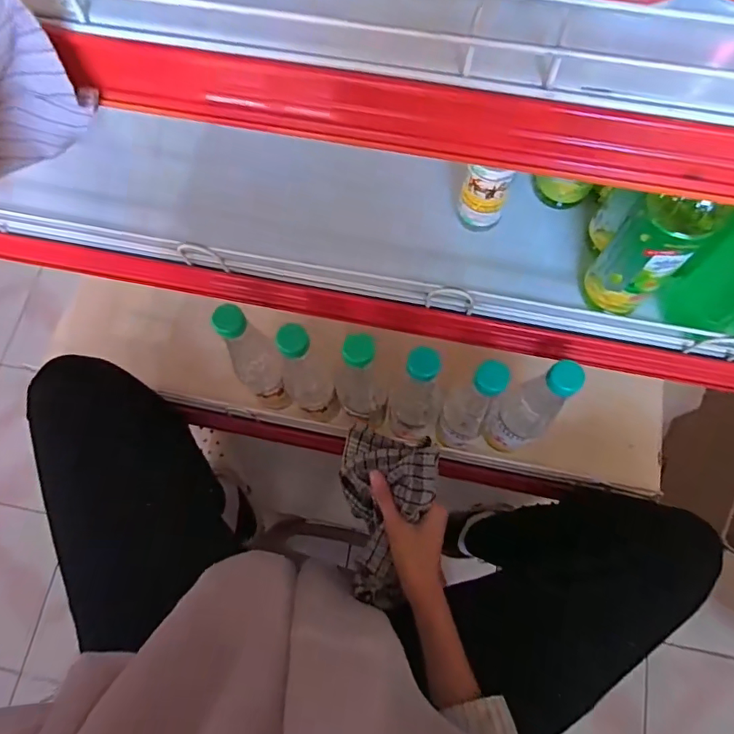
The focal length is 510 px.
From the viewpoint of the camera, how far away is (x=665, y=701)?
0.92 m

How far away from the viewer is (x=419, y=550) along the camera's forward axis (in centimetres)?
50.5

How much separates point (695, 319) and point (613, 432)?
31.6cm

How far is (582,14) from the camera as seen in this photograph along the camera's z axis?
0.889 ft

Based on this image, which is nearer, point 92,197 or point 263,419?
point 92,197

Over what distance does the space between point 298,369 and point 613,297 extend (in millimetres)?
324

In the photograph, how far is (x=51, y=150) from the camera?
0.30m

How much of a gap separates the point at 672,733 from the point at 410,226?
101.1cm

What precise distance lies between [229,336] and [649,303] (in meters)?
0.39

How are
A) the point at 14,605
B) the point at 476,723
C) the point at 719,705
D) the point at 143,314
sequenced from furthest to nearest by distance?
the point at 14,605 → the point at 719,705 → the point at 143,314 → the point at 476,723

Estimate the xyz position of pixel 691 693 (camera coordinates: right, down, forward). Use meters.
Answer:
(0.584, 0.588, 0.917)

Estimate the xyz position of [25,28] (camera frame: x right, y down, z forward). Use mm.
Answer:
(-160, -158, 238)

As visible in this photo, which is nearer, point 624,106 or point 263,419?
point 624,106

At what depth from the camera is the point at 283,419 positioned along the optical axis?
0.70 metres

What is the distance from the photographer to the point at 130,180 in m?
0.53

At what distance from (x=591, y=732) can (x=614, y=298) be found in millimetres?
886

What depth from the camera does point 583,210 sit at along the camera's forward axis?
0.51m

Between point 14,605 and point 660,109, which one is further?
point 14,605

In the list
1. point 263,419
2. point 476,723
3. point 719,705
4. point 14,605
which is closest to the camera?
point 476,723

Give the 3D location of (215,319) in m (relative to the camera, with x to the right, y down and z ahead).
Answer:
(-0.143, -0.045, 0.478)

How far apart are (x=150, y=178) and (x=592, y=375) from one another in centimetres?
64.3

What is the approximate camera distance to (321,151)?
53.2 centimetres

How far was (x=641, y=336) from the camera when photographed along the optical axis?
0.48 metres
